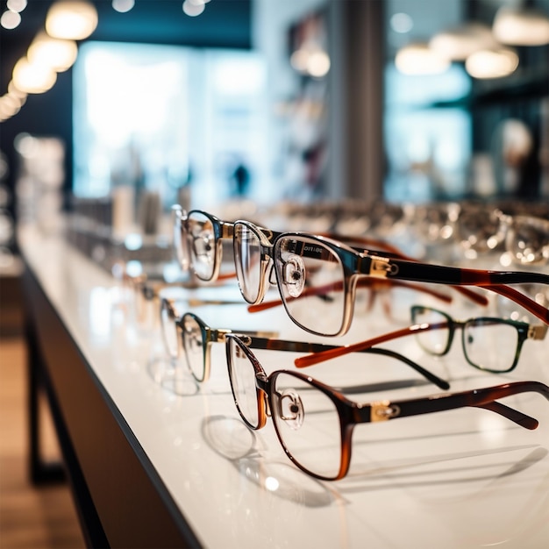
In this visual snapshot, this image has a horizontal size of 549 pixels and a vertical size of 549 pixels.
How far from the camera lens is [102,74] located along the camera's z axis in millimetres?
9445

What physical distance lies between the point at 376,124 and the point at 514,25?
1.67 meters

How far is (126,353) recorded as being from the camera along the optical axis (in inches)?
29.1

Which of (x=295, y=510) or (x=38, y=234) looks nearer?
(x=295, y=510)

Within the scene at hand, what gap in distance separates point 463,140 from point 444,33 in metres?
0.53

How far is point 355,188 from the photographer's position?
4.89m

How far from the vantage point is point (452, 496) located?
0.38m

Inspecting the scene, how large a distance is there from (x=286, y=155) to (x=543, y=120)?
322 cm

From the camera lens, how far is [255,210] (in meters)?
2.60

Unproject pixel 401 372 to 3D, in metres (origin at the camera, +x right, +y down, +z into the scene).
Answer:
(0.11, 0.08, 0.62)

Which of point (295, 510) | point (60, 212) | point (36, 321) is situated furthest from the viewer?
point (60, 212)

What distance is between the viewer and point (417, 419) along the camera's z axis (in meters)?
0.51

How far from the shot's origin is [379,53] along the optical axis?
4.66 metres

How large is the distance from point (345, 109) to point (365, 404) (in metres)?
4.70

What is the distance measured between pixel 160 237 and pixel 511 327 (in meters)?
0.99

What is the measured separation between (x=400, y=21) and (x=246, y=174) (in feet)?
9.42

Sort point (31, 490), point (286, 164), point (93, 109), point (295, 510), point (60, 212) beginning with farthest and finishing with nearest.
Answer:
1. point (93, 109)
2. point (286, 164)
3. point (60, 212)
4. point (31, 490)
5. point (295, 510)

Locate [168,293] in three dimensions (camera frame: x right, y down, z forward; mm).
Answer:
(-144, 26, 1018)

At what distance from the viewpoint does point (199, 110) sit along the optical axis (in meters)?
10.0

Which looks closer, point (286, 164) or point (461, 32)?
point (461, 32)

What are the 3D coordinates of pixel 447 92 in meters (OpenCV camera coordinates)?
(0.89, -0.94, 3.86)

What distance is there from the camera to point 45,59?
365 cm

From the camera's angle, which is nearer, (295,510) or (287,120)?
(295,510)
